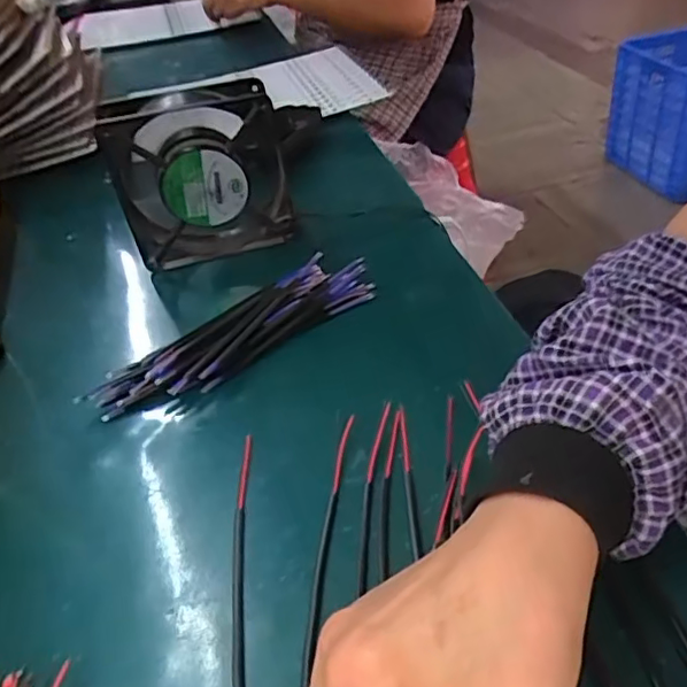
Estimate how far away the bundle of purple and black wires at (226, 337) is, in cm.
43.2
